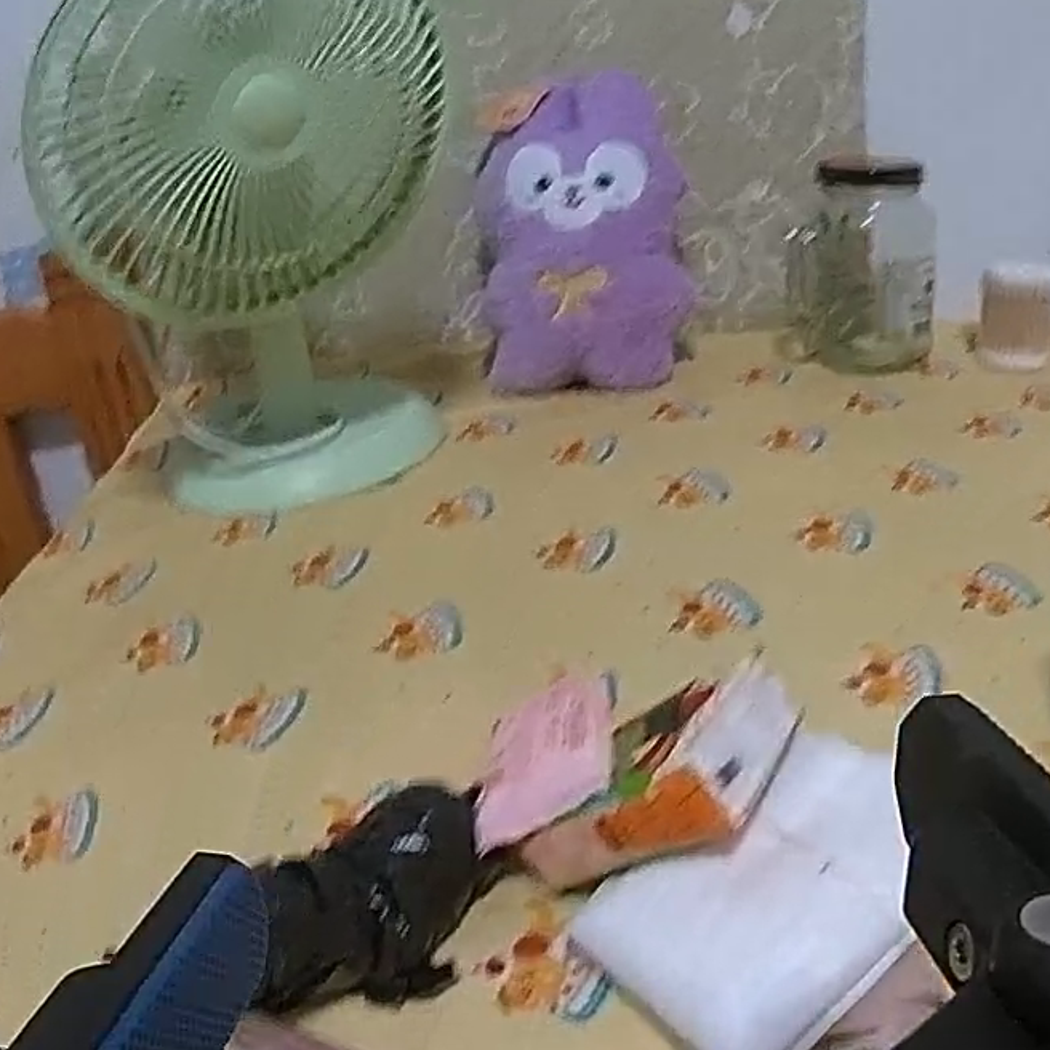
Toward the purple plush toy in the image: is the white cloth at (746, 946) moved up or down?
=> Up
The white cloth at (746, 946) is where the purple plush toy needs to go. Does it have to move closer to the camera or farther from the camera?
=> Closer
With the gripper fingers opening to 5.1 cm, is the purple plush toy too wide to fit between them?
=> Yes
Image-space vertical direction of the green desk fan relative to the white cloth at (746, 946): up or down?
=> Up
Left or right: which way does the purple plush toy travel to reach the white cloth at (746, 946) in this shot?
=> Right
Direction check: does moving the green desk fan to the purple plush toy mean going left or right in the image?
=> Right
